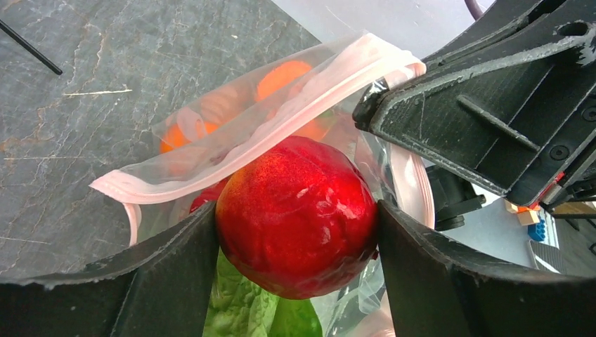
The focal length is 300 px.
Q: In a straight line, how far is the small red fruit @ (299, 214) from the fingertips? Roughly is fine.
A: Looks like 3 centimeters.
